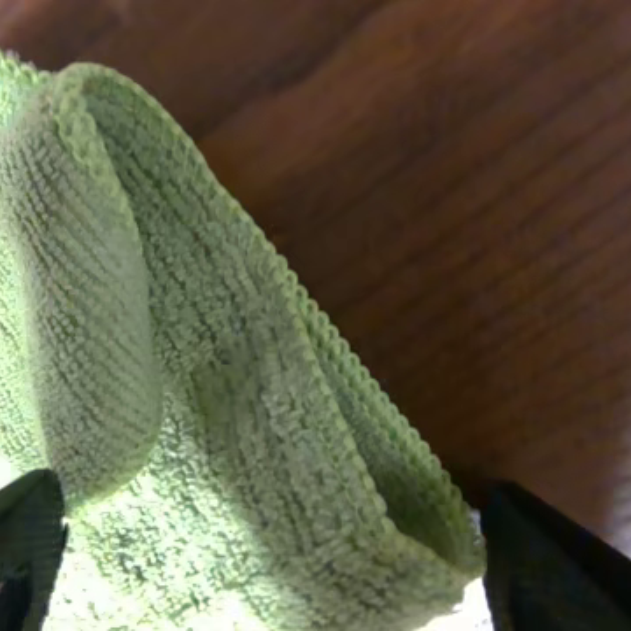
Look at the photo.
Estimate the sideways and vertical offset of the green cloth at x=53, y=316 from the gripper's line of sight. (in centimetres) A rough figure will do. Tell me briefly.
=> It needs 3 centimetres left and 4 centimetres up.
